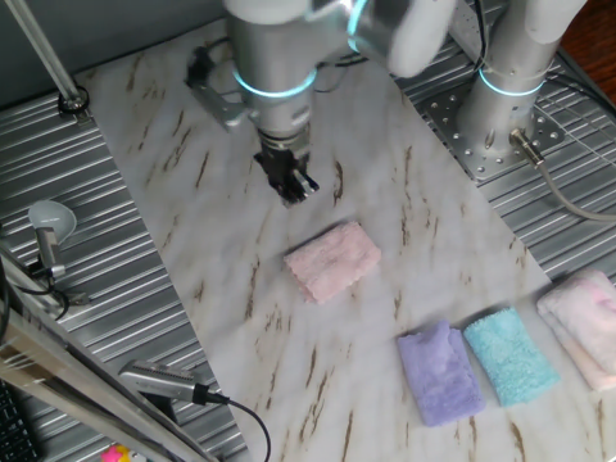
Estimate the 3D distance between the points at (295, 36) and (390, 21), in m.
0.110
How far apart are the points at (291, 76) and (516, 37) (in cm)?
45.5
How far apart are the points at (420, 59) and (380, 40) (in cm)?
5.2
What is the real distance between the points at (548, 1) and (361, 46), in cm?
34.5
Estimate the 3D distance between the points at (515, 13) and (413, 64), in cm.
34.7
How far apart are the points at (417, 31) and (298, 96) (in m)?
0.173
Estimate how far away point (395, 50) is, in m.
0.681
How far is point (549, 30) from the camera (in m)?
0.946
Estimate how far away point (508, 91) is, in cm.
107.8
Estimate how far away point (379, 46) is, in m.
0.692
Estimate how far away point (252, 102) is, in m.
0.748
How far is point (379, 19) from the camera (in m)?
0.677
